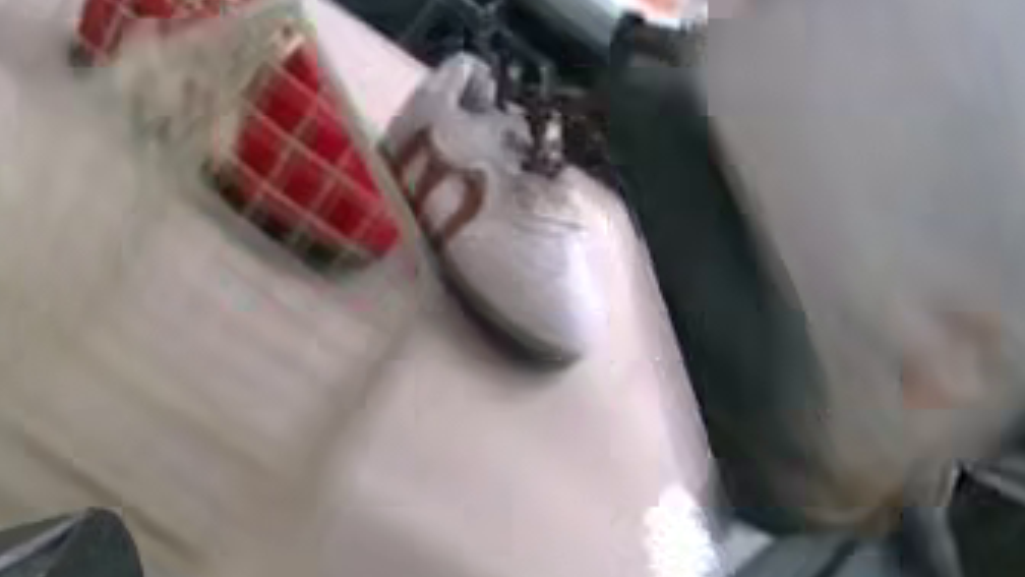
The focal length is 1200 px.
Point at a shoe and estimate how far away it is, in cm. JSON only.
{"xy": [471, 151], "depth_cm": 51.3}
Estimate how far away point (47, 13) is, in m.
0.47
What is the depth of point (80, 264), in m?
0.37
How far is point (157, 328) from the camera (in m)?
0.37
